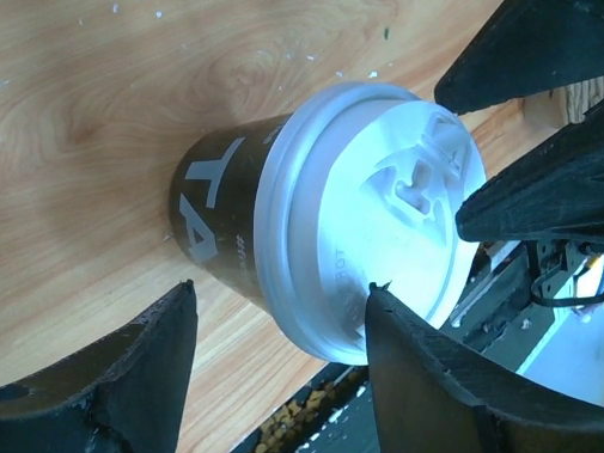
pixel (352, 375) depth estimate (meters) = 0.335
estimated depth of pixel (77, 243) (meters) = 0.199
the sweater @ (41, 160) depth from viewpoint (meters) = Not in frame.
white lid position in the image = (361, 230)
